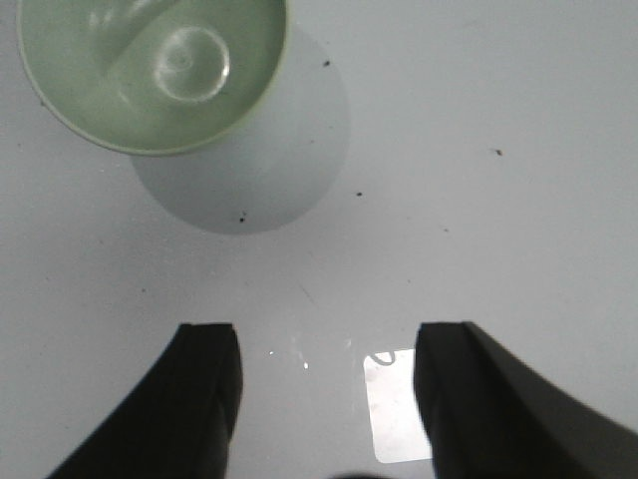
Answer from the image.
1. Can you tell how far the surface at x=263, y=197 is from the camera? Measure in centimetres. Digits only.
29.8
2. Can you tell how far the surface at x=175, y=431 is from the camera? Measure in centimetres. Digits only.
7.7
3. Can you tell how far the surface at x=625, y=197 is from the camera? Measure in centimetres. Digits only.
29.9
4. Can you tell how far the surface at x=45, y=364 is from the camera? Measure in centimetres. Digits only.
29.1
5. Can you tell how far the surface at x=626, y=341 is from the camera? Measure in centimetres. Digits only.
29.3
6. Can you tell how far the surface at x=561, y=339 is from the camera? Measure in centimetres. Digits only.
29.3
